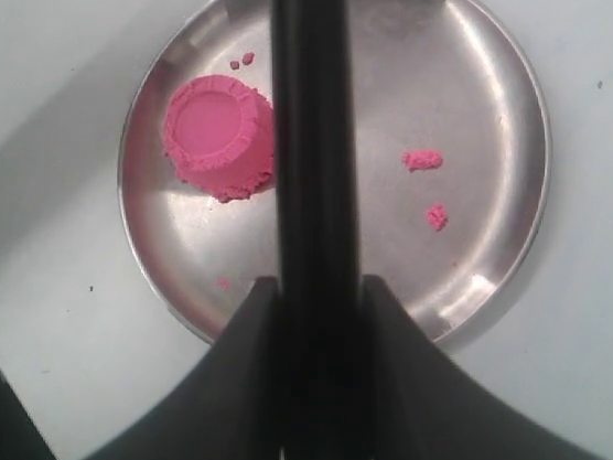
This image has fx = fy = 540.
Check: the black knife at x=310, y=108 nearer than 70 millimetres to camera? no
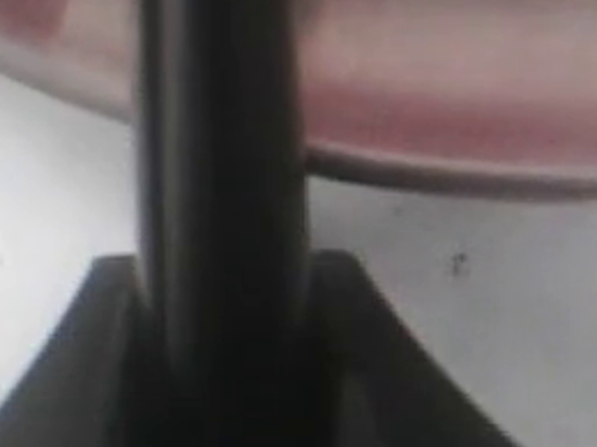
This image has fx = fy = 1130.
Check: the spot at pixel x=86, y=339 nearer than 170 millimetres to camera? yes
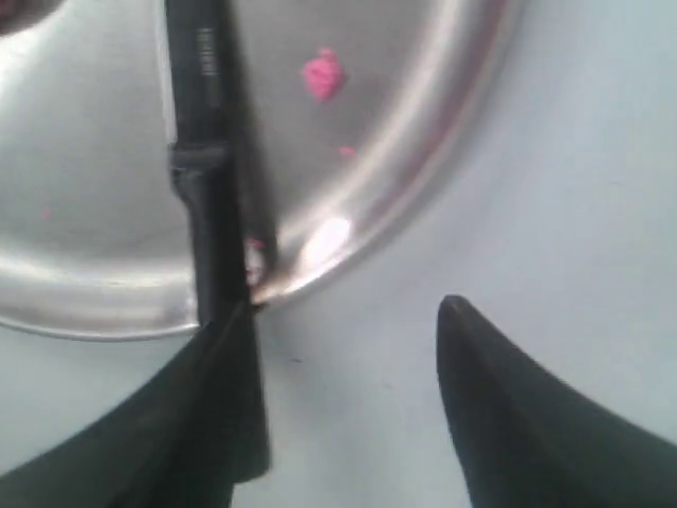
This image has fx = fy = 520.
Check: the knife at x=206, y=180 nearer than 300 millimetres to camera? yes
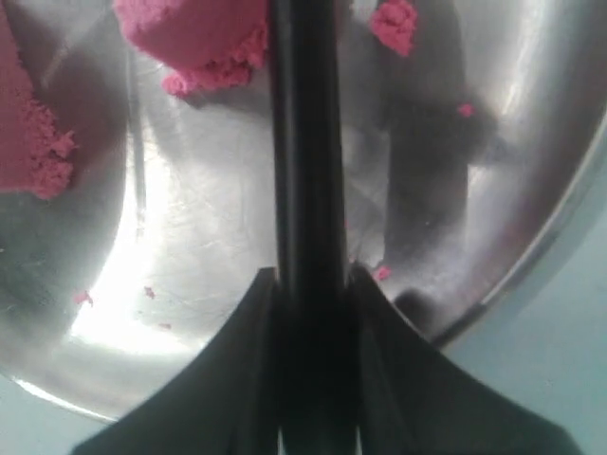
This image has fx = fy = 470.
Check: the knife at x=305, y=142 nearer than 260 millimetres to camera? yes
